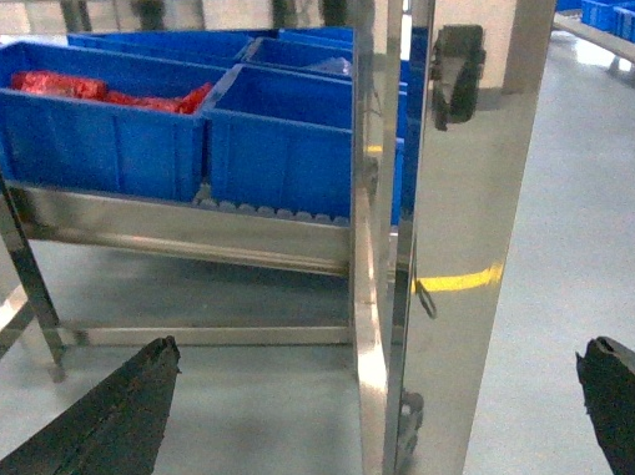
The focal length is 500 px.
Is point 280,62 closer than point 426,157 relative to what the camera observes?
No

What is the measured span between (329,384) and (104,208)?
515 mm

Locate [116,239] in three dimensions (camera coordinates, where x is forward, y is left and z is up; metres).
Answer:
(0.921, 0.367, -0.005)

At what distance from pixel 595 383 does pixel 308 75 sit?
3.676 ft

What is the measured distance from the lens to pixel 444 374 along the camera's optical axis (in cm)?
22.2

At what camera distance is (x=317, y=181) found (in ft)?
2.973

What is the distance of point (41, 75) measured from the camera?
1073mm

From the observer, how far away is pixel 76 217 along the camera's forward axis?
895mm

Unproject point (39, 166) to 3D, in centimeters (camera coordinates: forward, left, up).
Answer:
(89.3, 49.3, 12.6)

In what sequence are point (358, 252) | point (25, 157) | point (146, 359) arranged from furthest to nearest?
point (25, 157), point (358, 252), point (146, 359)

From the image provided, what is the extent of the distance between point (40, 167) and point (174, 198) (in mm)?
236

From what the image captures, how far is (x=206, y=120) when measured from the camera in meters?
0.871

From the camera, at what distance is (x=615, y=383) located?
85mm

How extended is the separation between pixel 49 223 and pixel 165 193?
0.212m

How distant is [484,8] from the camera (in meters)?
0.143

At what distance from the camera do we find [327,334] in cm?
97.2

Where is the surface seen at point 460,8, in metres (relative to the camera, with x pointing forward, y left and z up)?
(0.144, -0.042, 0.067)

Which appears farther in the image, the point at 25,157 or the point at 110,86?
the point at 110,86

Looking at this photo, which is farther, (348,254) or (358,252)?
(348,254)

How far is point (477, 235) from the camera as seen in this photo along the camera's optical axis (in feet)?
0.602

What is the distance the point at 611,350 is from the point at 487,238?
9.8 centimetres

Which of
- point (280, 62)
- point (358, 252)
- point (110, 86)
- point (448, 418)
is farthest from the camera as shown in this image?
point (280, 62)

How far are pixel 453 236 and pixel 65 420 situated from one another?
14.2 centimetres
